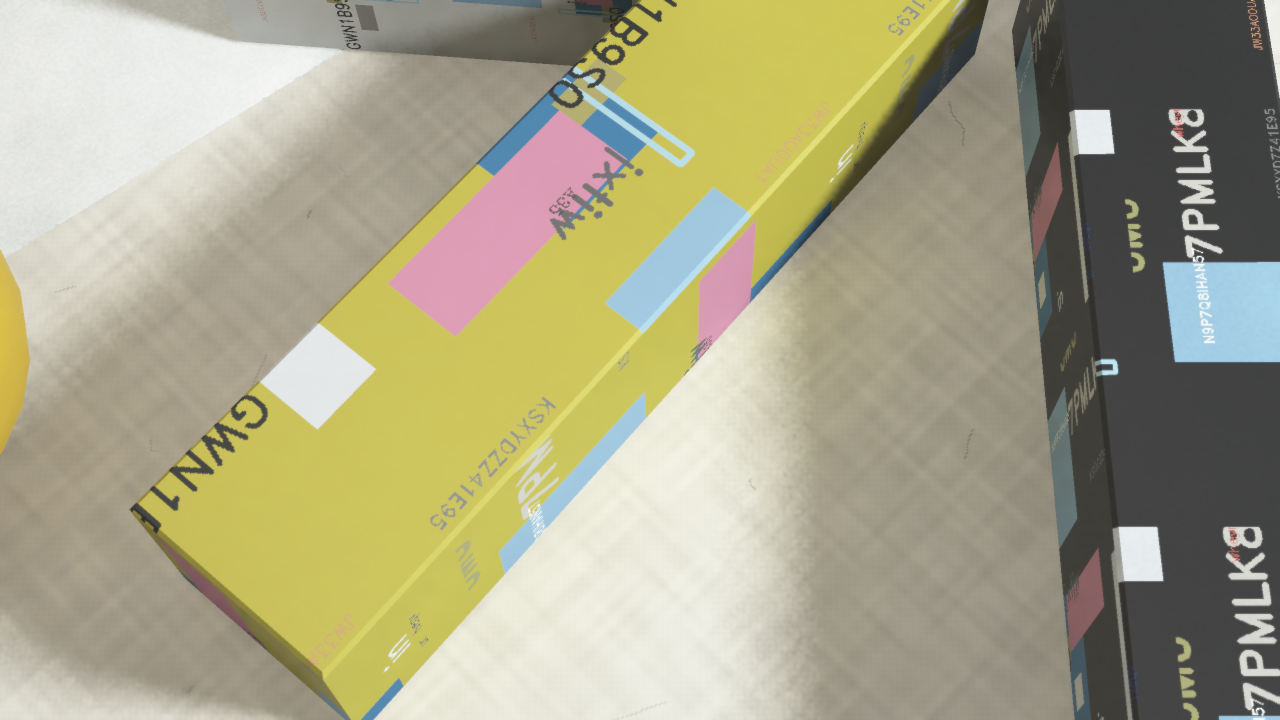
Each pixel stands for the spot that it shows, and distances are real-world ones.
Determine the distance from the spot at (126, 531) to the spot at (1142, 342). Roughly is fine.
Answer: Roughly 19 cm in a straight line.
If I'm looking through this camera, how far away is the spot at (706, 668)? Roughly is fine.
Answer: 33 cm, roughly.
distance camera the spot at (263, 508)
Roughly is fine.
Answer: I'd estimate 30 cm.
please estimate depth for the spot at (188, 431)
Roughly is fine.
Answer: It's 35 cm away.
Please estimate how far the spot at (765, 43) lies from the spot at (263, 508). Roughly is fine.
Answer: I'd say 12 cm.
Camera distance of the spot at (126, 531)? Roughly is fine.
Answer: The camera is 34 cm from the spot at (126, 531).
